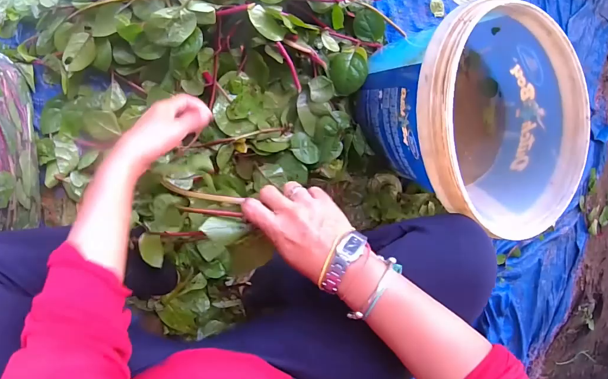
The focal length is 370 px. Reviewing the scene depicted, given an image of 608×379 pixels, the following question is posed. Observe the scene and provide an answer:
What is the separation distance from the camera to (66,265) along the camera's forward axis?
0.269 meters

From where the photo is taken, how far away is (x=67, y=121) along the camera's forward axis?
504 millimetres

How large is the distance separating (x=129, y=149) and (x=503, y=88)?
62.1 centimetres

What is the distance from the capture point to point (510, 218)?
45.2cm

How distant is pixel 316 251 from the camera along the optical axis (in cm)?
34.5

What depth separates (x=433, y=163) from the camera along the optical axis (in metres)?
0.385

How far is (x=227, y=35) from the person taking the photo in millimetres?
495

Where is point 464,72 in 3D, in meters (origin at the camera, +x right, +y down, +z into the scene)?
(0.290, -0.204, 0.576)

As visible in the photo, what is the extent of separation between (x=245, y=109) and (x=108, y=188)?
0.273m

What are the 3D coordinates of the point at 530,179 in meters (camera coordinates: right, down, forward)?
(0.383, -0.024, 0.524)

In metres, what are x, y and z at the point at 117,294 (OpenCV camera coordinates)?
(-0.172, 0.098, 0.298)

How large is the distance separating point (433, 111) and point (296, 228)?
19.0cm

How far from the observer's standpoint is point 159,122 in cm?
36.9

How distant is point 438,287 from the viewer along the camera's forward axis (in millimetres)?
343

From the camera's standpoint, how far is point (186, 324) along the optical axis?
62.3cm
